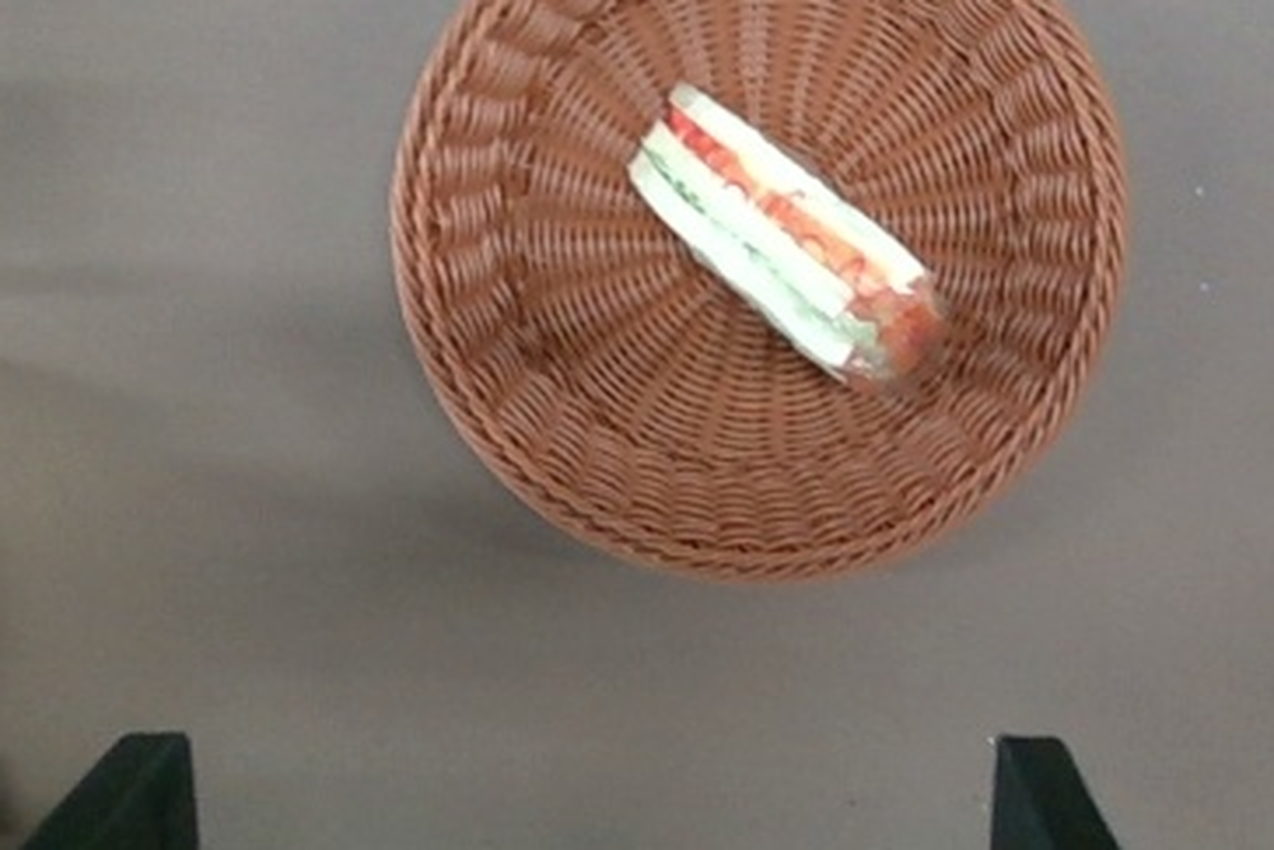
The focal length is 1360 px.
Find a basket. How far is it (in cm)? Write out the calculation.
Pixel: (526, 201)
Edges: (393, 216), (1125, 216)
Size in pixels = 1125 - 393 = 732 px
Physical size ~ 29.5 cm
Depth = focal length * physical size / size in pixels = 1360 * 29.5 / 732 = 54.8 cm
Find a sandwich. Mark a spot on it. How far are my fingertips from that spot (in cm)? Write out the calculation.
Where the fingertips would meet: at (605, 757), depth ~ 16.3 cm
Sandwich: at (785, 232), depth ~ 50.1 cm
Ahead = object depth - fingertip depth = 50.1 - 16.3 = 33.8 cm
Right of the fingertips ~ 4.2 cm
Down from the fingertips ~ -8.6 cm
Straight-line distance = sqrt(ahead**2 + right**2 + down**2) = sqrt(33.8**2 + 4.2**2 + (-8.6)**2) = 35.1 cm
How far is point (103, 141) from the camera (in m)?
0.587
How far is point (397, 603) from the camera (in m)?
0.632
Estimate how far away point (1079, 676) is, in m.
0.646
